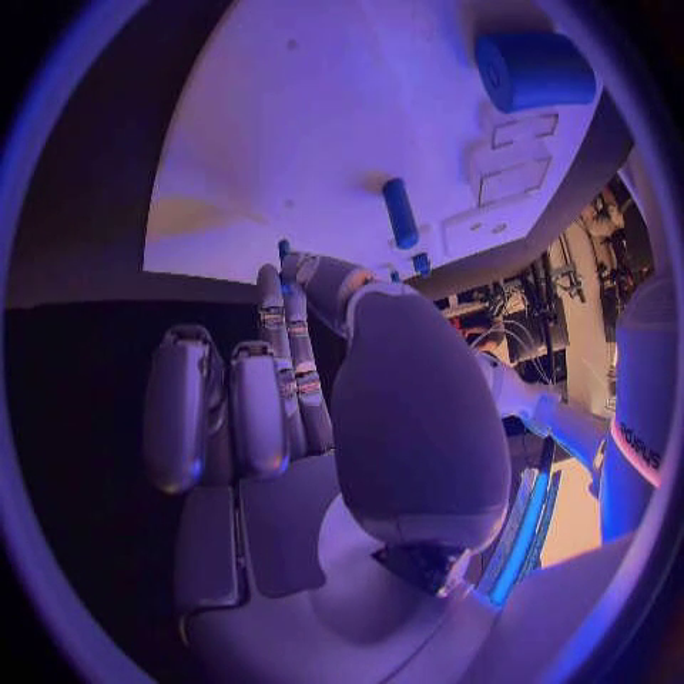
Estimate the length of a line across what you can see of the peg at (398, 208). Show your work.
Actual span ≈ 4.4 cm
Edge pixels: (391, 180), (410, 249)
Span in the image = sqrt((410 - 391)^2 + (249 - 180)^2) = 72 px
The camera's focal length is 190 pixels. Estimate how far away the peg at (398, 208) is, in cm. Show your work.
Distance = focal length * actual span / span in the image = 190 * 4.4 / 72 = 11.6 cm
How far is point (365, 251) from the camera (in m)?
0.226
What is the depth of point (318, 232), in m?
0.171
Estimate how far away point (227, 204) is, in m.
0.105
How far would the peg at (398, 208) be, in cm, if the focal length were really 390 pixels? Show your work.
Distance = focal length * actual span / span in the image = 390 * 4.4 / 72 = 23.8 cm
